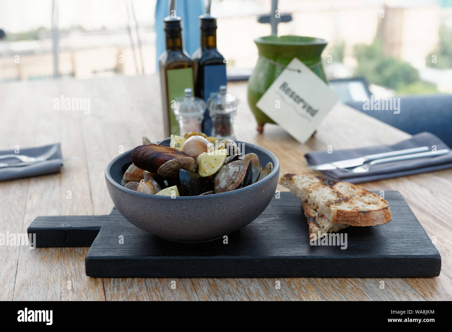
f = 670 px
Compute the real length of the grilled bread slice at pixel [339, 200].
13.1cm.
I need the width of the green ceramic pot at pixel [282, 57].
14.2cm.
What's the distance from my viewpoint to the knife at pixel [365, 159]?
93.9cm.
